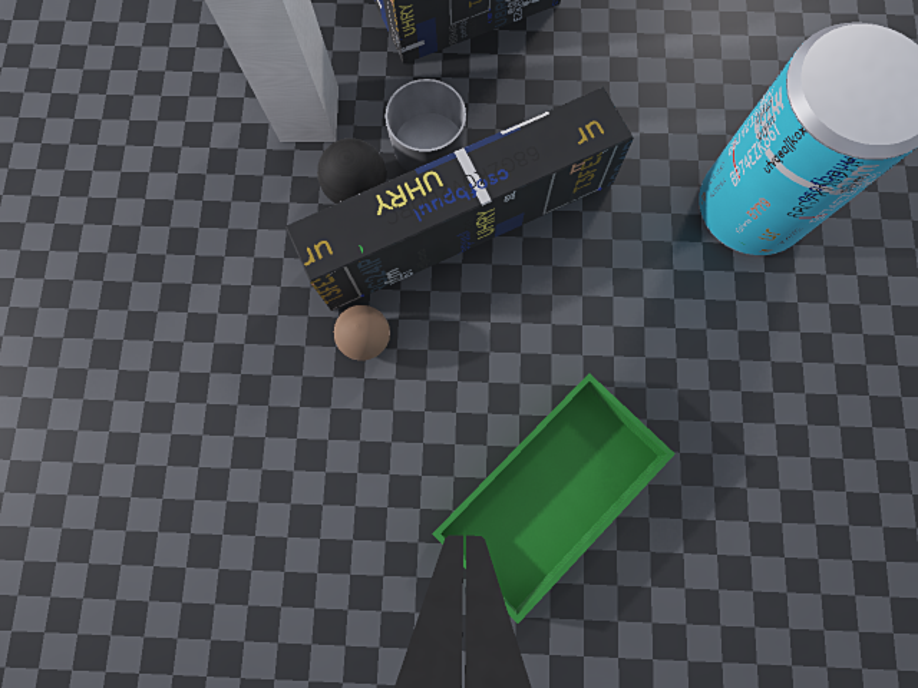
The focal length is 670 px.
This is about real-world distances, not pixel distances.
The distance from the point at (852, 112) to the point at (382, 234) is 9 inches.
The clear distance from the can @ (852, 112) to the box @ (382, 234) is 2 inches.
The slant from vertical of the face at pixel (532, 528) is 90°.
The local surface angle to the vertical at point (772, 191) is 0°.
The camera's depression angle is 77°.
